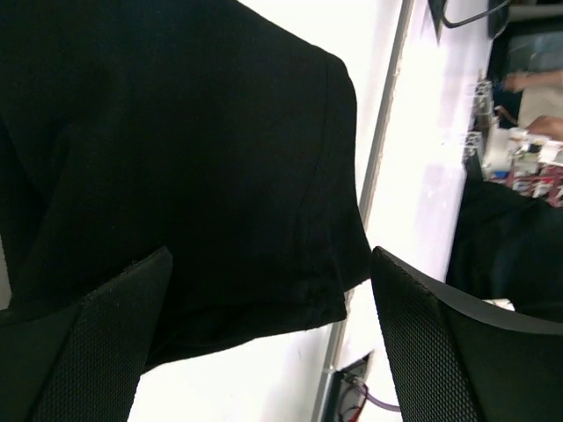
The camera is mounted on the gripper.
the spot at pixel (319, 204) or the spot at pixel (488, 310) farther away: the spot at pixel (319, 204)
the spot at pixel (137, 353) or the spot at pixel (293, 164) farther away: the spot at pixel (293, 164)
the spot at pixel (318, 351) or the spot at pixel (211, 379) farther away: the spot at pixel (318, 351)
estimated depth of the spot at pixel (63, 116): 10.9cm
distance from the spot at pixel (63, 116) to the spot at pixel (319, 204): 14.3cm
